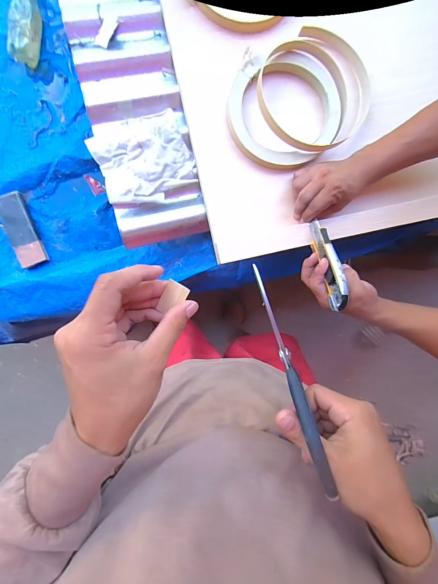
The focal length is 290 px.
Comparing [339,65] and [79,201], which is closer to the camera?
[339,65]

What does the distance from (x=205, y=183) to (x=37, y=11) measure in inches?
20.17

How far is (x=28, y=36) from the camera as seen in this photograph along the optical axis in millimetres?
572

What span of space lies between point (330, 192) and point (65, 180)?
53.9cm

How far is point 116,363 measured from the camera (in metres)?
0.213

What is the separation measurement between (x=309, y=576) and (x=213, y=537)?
0.075m

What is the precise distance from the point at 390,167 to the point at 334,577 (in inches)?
21.07

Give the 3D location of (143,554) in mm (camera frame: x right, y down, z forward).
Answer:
(-50, 172, 193)

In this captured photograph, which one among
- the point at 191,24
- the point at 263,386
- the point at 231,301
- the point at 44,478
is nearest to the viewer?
the point at 44,478

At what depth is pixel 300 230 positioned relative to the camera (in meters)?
0.526

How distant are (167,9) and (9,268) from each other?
0.580m

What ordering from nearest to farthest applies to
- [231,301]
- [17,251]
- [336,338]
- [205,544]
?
[205,544] → [17,251] → [231,301] → [336,338]

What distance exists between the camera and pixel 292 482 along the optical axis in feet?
0.935

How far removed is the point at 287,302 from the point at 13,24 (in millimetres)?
1219

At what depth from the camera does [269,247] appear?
0.520m

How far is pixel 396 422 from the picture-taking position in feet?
4.787

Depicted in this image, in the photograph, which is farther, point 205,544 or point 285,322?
point 285,322

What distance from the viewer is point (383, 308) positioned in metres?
0.475

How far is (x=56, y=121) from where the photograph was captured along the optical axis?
2.035 ft

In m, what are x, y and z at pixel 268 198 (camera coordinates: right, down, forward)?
(0.090, -0.171, 0.540)

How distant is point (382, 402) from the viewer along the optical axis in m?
1.429

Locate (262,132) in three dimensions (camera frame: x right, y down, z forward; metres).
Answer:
(0.075, -0.275, 0.507)

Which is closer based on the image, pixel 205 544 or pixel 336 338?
pixel 205 544
